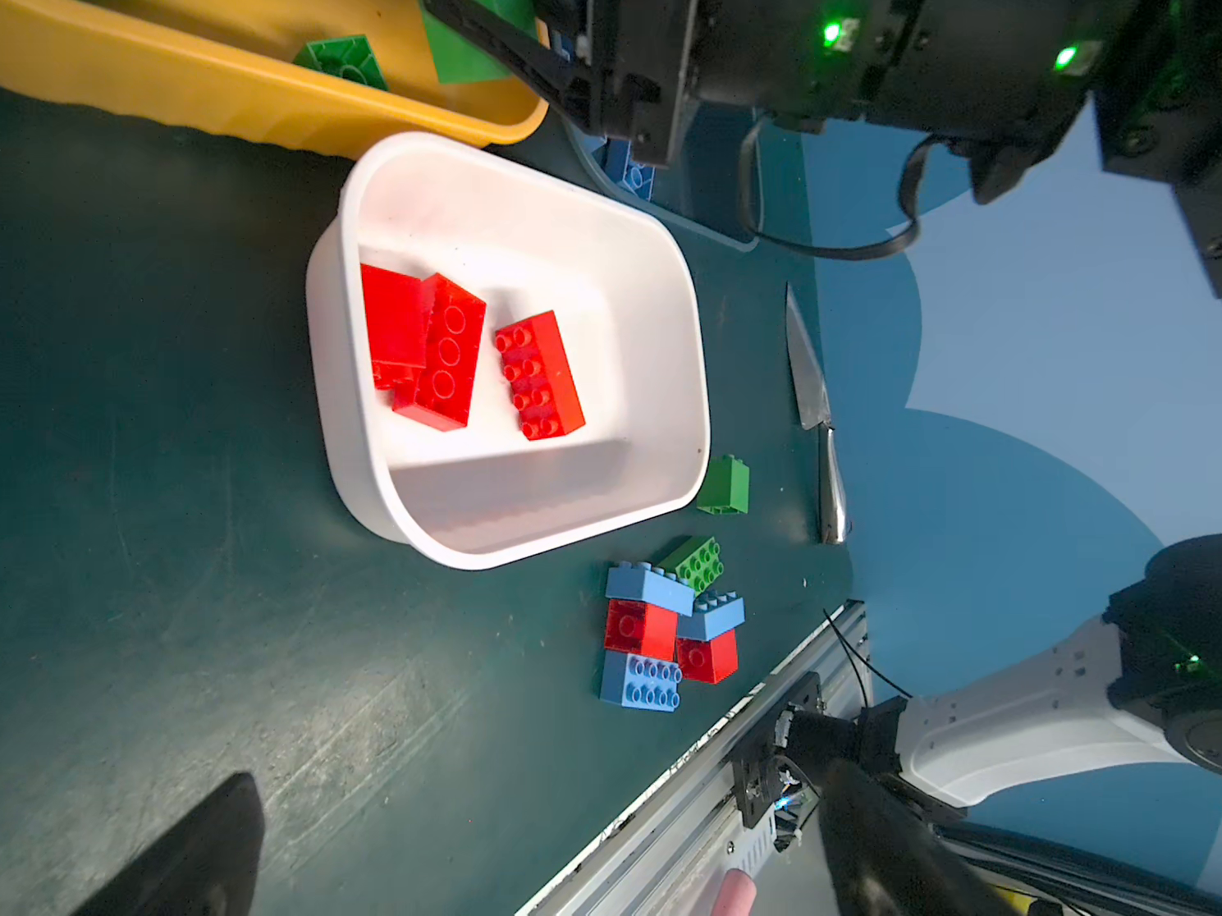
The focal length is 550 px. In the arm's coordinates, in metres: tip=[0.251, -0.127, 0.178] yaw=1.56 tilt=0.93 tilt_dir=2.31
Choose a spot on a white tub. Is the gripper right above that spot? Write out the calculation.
White tub: pixel (488, 496)
Spot straight below the gripper: (228, 652)
Offset right in the picture ≈ 0.125 m
Offset up in the picture ≈ 0.061 m
Picture right, in the arm's axes = (cos(yaw), sin(yaw)) = (cos(1.56), sin(1.56)) = (0.011, 1.000)
Picture up, in the arm's axes = (-sin(yaw), cos(yaw)) = (-1.000, 0.011)
Move = offset right × picture right + offset up × picture up = 0.125 × (0.011, 1.000) + 0.061 × (-1.000, 0.011) = (-0.060, 0.126) m
Target = tip + move = (0.251, -0.127) + (-0.060, 0.126) = (0.191, -0.001) m
Distance to move = √((-0.060)² + 0.126²) = 0.140 m
Lined up (within 0.02 m)? 0.140 ≥ 0.02, so no
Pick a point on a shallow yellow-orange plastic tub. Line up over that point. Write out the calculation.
Shallow yellow-orange plastic tub: pixel (182, 52)
Spot straight below the gripper: (228, 652)
Offset right in the picture ≈ -0.040 m
Offset up in the picture ≈ 0.170 m
Picture right, in the arm's axes = (cos(yaw), sin(yaw)) = (cos(1.56), sin(1.56)) = (0.011, 1.000)
Picture up, in the arm's axes = (-sin(yaw), cos(yaw)) = (-1.000, 0.011)
Move = offset right × picture right + offset up × picture up = -0.040 × (0.011, 1.000) + 0.170 × (-1.000, 0.011) = (-0.170, -0.038) m
Target = tip + move = (0.251, -0.127) + (-0.170, -0.038) = (0.081, -0.165) m
Distance to move = √((-0.170)² + (-0.038)²) = 0.174 m
Lined up already (within 0.02 m)? 0.174 ≥ 0.02, so no
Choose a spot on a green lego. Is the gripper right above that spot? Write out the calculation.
Green lego: pixel (724, 493)
Spot straight below the gripper: (228, 652)
Offset right in the picture ≈ 0.358 m
Offset up in the picture ≈ 0.074 m
Picture right, in the arm's axes = (cos(yaw), sin(yaw)) = (cos(1.56), sin(1.56)) = (0.011, 1.000)
Picture up, in the arm's axes = (-sin(yaw), cos(yaw)) = (-1.000, 0.011)
Move = offset right × picture right + offset up × picture up = 0.358 × (0.011, 1.000) + 0.074 × (-1.000, 0.011) = (-0.070, 0.359) m
Target = tip + move = (0.251, -0.127) + (-0.070, 0.359) = (0.181, 0.232) m
Distance to move = √((-0.070)² + 0.359²) = 0.366 m
Lined up (within 0.02 m)? 0.366 ≥ 0.02, so no
